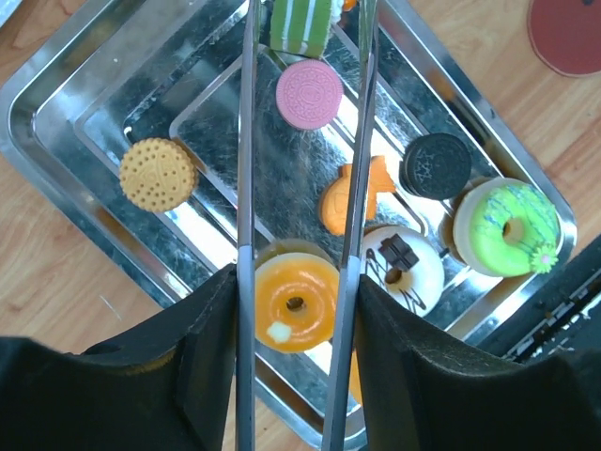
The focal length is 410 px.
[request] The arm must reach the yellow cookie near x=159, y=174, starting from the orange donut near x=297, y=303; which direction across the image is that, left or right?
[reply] left
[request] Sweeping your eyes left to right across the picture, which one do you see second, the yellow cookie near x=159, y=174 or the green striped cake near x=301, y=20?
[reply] the green striped cake
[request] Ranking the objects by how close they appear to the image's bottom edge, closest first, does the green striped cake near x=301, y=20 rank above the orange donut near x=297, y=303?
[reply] no
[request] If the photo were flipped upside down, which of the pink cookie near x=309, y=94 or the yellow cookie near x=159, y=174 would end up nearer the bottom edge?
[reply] the pink cookie
